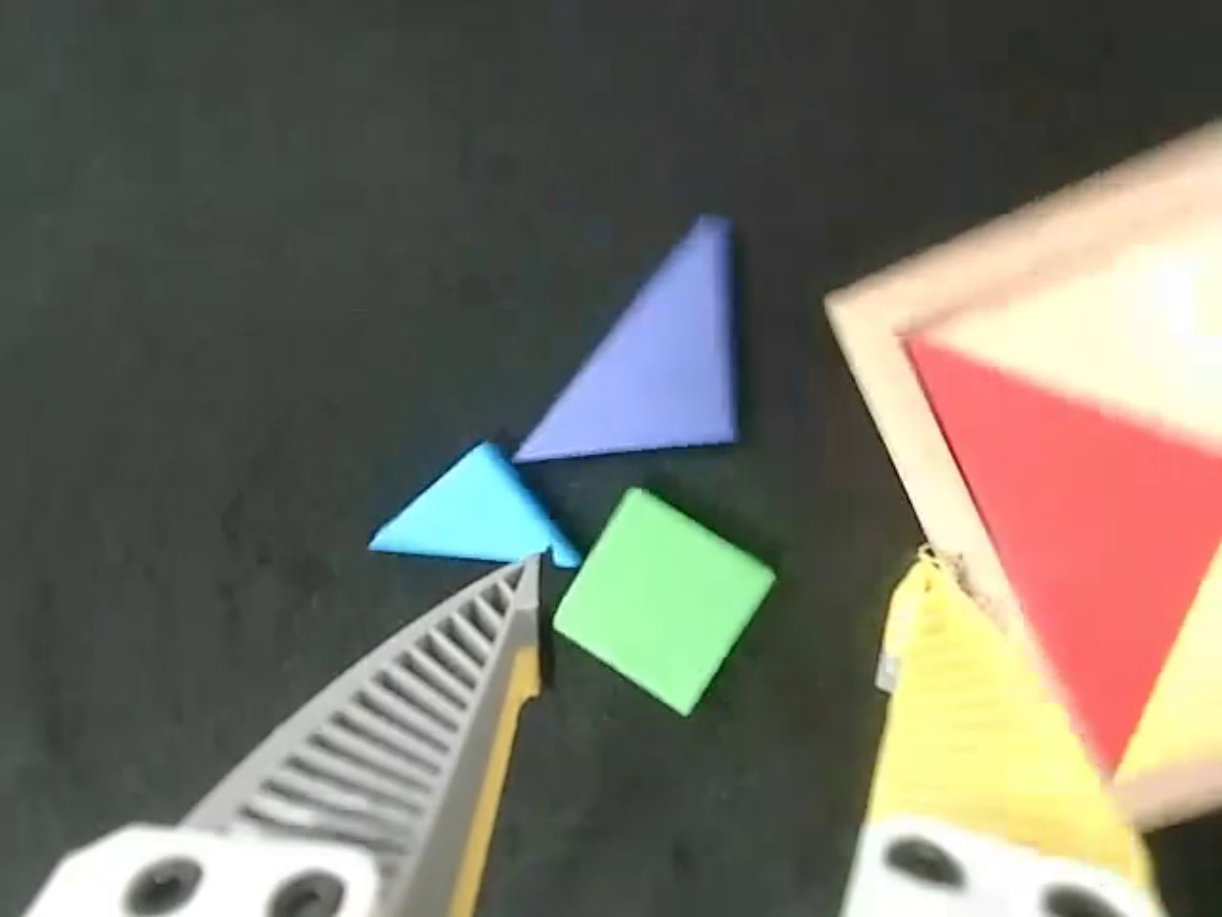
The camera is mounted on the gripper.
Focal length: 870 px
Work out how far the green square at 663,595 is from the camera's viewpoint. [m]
It's 0.178 metres away.
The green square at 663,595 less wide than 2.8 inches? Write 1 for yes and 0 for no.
1
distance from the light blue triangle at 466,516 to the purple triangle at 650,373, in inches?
About 1.9 inches.
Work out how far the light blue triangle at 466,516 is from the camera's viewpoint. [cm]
Roughly 18.5 centimetres.
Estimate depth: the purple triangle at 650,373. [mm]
179 millimetres.
